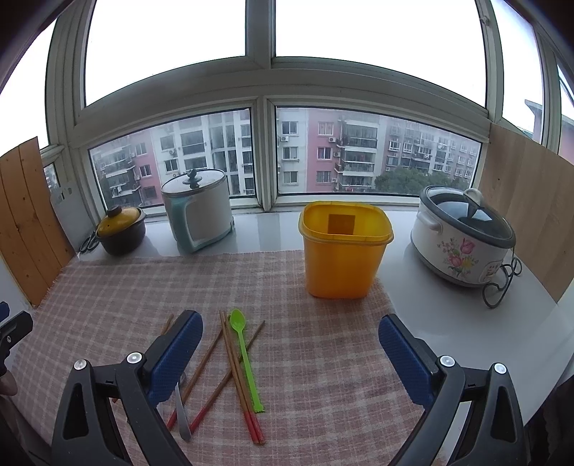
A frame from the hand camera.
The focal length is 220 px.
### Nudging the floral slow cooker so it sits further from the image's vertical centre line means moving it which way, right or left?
Right.

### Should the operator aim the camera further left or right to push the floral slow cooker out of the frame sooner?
Left.

